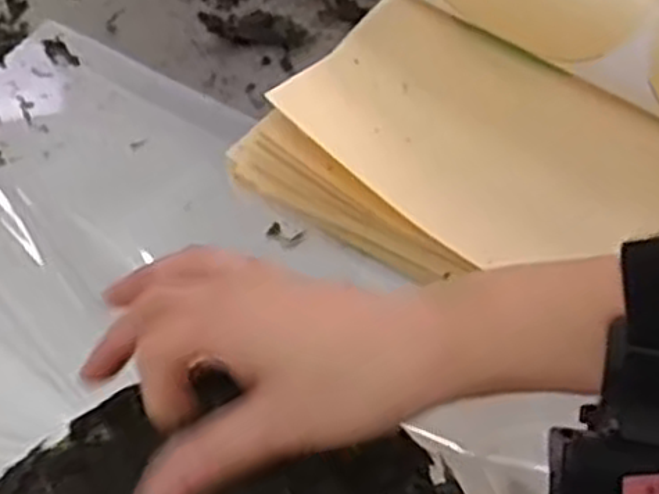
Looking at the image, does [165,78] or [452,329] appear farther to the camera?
[165,78]

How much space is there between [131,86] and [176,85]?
0.03m

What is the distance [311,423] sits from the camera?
1.100 feet

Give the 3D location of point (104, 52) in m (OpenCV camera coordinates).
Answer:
(-0.144, -0.128, 0.604)

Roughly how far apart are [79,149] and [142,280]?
192mm

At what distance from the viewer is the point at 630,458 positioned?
0.33m

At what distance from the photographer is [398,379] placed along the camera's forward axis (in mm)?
327

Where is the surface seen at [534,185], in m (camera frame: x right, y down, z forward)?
(0.121, -0.037, 0.537)

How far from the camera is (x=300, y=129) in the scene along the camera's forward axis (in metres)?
0.51

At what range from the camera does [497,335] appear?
12.35 inches

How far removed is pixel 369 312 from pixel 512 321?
5.3 cm

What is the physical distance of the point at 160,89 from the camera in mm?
589

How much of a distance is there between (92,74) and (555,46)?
29.3 cm

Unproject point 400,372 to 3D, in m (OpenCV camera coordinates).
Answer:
(0.025, 0.042, 0.327)

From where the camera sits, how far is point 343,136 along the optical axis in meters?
0.52

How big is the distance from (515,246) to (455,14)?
16.8cm

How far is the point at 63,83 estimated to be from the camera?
0.59 m

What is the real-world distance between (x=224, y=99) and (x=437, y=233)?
17.6 cm

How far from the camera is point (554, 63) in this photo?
22.30 inches
